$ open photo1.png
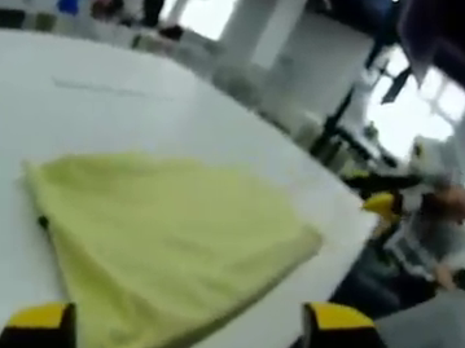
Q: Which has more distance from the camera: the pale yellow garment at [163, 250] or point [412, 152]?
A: Point [412, 152]
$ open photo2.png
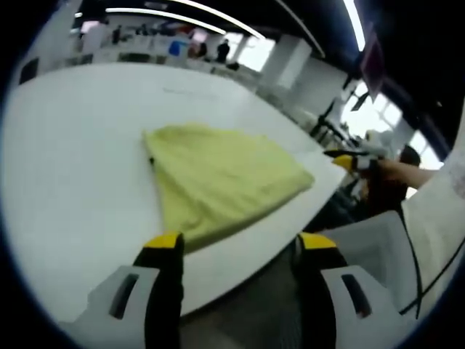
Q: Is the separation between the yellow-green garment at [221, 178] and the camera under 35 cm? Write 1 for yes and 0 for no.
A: 1
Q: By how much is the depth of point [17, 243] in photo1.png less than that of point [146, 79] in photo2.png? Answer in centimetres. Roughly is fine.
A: 32 cm
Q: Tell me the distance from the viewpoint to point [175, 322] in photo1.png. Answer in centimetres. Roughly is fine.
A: Approximately 16 cm
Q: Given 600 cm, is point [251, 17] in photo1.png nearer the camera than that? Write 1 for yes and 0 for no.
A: 1
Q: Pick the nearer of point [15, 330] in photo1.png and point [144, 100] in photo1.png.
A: Point [15, 330] in photo1.png
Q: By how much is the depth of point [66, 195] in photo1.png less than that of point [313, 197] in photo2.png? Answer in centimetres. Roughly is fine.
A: 13 cm
